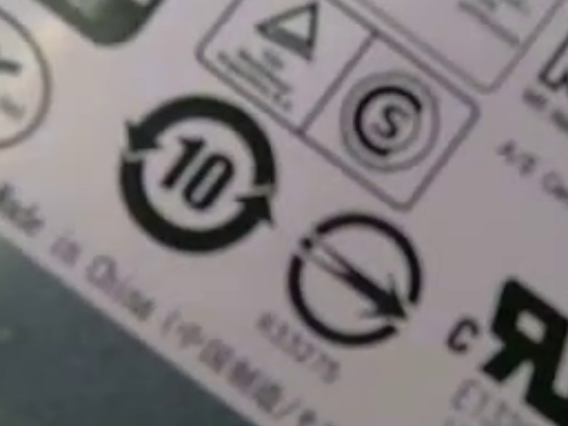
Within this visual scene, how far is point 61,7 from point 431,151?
0.058ft

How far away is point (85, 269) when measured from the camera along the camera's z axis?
39 millimetres

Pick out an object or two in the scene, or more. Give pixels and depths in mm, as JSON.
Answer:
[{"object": "white label", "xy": [364, 103], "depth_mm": 39}]

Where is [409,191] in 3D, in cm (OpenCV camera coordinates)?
(0.6, -0.1, 3.9)

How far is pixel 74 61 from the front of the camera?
40mm

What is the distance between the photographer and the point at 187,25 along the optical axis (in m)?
0.04

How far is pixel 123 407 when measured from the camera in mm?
38

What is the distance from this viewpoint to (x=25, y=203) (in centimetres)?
3.9

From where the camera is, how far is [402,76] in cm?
3.9

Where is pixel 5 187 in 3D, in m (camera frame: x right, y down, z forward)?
(-0.012, -0.001, 0.039)

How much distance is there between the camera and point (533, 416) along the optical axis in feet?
0.12

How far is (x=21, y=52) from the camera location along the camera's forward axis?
40mm
